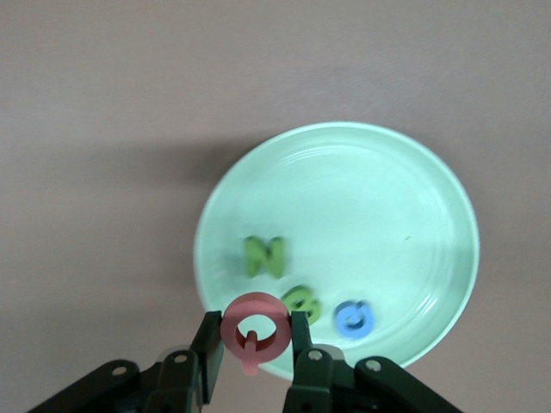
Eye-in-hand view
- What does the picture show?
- A black gripper holds a pink ring-shaped piece with a short tail, like a letter Q, over a pale green plate with green and blue letter-like pieces on it.
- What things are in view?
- Gripper, plate, pink ring-shaped piece, green and blue letter-like pieces
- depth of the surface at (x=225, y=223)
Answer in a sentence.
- From the viewpoint of this photo, the surface at (x=225, y=223) is 24.7 cm away.
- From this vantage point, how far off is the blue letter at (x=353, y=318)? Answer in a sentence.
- The camera is separated from the blue letter at (x=353, y=318) by 26.5 cm.
